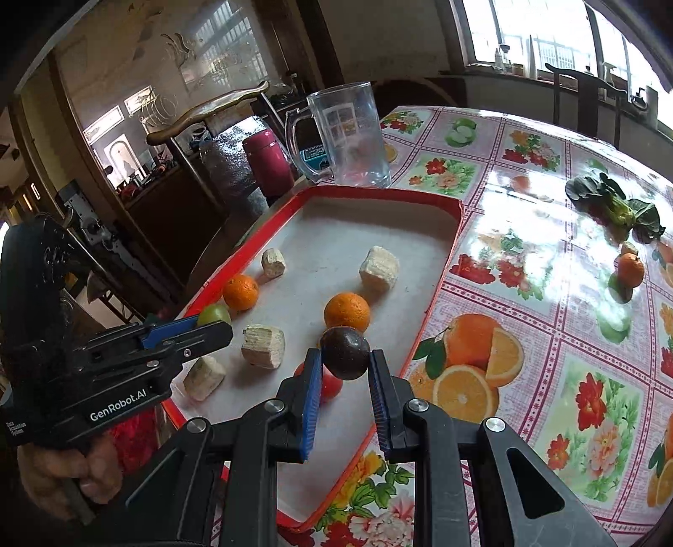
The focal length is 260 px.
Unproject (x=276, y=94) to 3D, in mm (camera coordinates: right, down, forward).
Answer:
(-360, -1051, 1070)

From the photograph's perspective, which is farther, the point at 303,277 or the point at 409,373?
the point at 303,277

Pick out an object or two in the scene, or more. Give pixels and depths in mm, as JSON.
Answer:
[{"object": "dark brown-purple fruit", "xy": [345, 353], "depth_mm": 121}]

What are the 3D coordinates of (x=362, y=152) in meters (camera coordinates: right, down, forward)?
(0.023, -0.170, 0.290)

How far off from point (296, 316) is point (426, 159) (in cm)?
30.8

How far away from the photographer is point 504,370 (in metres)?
0.15

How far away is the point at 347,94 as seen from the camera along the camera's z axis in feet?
0.75

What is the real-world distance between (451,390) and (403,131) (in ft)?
1.34

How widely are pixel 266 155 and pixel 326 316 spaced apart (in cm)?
37.6

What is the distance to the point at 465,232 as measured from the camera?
241mm

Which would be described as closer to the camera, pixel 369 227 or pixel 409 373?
pixel 409 373

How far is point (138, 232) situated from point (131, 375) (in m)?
1.13

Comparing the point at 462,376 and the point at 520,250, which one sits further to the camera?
the point at 520,250

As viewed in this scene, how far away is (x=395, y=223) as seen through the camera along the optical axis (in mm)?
269

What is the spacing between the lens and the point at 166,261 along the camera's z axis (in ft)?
3.29

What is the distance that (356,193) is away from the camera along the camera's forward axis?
0.30 meters

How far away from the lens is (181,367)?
12.4 cm

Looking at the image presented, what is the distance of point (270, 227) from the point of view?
0.29 m
